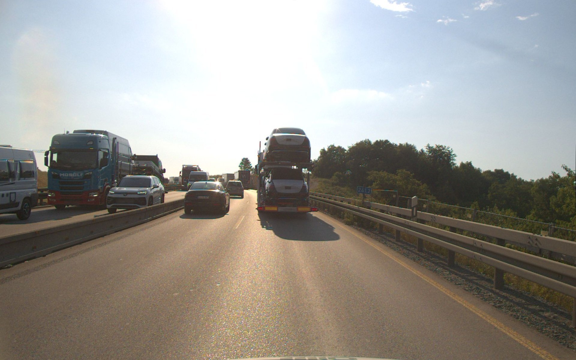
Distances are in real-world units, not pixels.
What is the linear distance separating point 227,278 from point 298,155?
45.2 ft

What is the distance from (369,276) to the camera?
7.97 metres

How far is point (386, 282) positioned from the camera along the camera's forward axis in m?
7.52

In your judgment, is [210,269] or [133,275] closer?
[133,275]

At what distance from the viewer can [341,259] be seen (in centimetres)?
965

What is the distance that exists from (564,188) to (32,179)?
2125 centimetres

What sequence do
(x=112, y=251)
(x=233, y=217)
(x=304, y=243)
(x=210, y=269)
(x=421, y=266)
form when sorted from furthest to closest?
(x=233, y=217) > (x=304, y=243) > (x=112, y=251) > (x=421, y=266) > (x=210, y=269)

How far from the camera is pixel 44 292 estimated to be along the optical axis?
6.49 m

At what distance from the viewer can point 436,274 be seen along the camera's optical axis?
26.9 ft

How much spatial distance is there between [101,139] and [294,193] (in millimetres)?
10671

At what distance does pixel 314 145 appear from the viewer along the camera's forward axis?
19774 mm

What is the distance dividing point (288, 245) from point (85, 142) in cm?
1560

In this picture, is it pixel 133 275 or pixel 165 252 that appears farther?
pixel 165 252

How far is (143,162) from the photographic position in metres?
36.4

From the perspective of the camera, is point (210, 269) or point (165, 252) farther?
point (165, 252)

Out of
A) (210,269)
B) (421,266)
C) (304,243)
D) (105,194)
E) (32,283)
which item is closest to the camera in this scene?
(32,283)

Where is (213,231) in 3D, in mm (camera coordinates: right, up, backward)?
(-2441, -1584, -14907)

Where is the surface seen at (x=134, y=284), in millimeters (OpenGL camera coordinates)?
(-2314, -1494, -7083)

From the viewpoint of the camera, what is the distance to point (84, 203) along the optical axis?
2311 cm

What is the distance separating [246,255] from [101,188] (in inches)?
614

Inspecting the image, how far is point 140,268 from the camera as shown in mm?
8392

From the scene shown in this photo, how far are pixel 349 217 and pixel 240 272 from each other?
12601 millimetres

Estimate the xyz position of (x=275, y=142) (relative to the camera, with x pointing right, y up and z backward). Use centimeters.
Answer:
(-70, 132, -1960)
